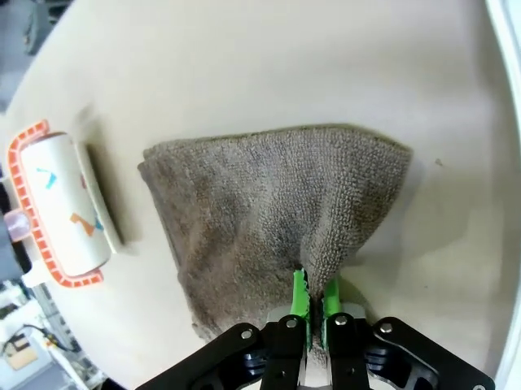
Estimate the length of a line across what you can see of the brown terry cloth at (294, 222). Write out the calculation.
Actual size: about 8.1 cm
Endpoints: (265, 132), (319, 298)
Size in the image = sqrt((319 - 265)^2 + (298 - 132)^2) = 175 px
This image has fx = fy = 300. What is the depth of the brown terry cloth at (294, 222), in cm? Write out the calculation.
Distance = focal length * actual size / size in the image = 300 * 8.1 / 175 = 13.9 cm
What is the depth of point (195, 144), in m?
0.160
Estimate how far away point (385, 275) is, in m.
0.136
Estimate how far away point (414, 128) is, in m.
0.109
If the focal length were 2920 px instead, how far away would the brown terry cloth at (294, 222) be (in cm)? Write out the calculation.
Distance = focal length * actual size / size in the image = 2920 * 8.1 / 175 = 135.2 cm
